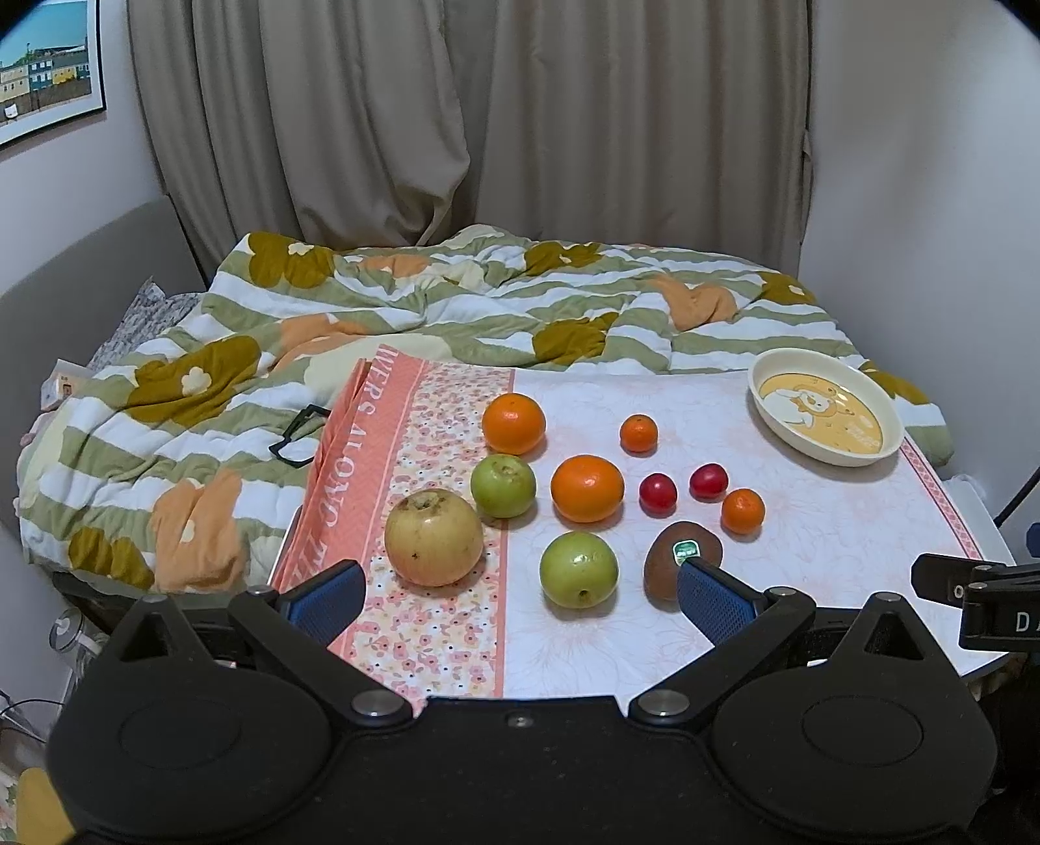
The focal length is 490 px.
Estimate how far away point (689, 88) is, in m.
1.105
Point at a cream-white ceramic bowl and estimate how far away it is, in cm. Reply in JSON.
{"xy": [774, 362], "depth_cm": 52.7}
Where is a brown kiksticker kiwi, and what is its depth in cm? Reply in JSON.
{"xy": [680, 541], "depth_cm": 32.6}
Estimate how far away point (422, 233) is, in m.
1.425
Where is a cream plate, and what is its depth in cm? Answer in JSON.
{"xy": [821, 406], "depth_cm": 49.2}
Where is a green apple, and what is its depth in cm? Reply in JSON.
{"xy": [579, 564], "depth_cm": 31.4}
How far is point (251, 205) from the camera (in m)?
1.278
